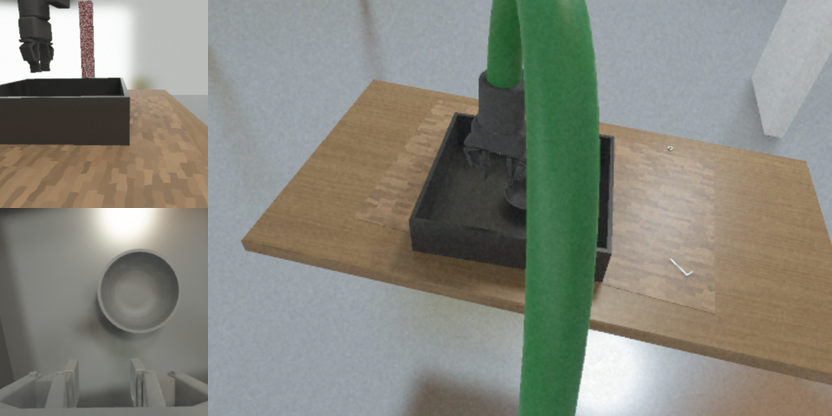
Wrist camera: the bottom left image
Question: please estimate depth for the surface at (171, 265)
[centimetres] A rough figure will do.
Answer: 21 cm

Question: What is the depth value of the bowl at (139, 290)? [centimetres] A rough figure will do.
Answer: 23 cm

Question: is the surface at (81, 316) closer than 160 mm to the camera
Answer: No

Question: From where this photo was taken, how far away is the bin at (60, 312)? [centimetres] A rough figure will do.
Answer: 24 cm

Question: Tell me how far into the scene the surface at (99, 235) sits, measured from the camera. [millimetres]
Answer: 232 mm

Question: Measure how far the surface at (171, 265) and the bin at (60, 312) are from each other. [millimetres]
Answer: 132 mm

